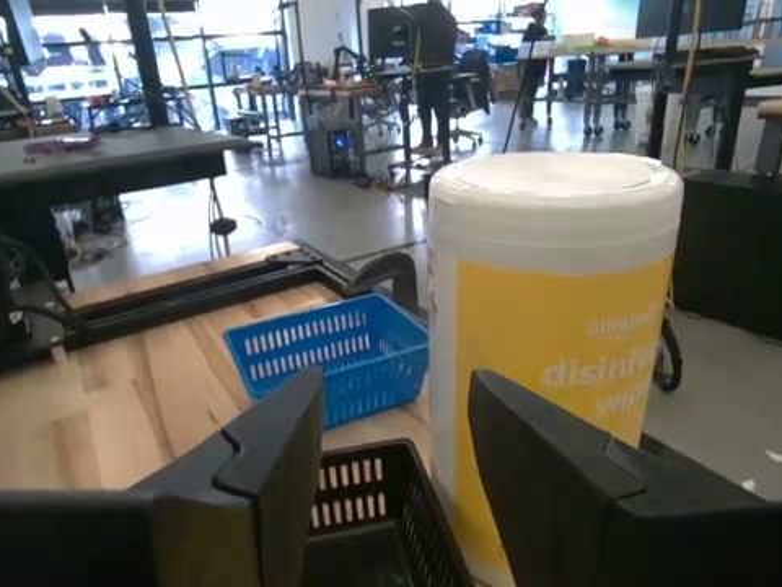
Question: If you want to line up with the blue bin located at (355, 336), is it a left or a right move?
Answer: Left.

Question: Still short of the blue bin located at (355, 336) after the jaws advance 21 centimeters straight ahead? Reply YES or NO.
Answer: YES.

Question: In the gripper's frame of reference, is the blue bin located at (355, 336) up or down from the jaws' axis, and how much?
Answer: Down: 15.9 centimeters.

